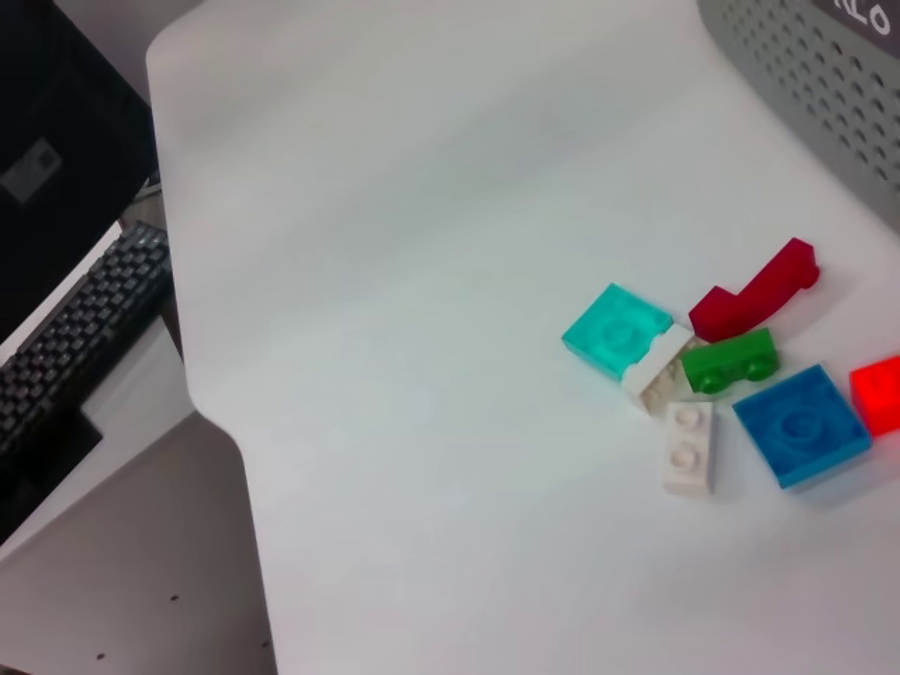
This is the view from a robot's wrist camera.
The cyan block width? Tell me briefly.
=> The width of the cyan block is 3.4 cm.
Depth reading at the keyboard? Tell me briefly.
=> Relative to the camera, the keyboard sits at a depth of 83.8 cm.
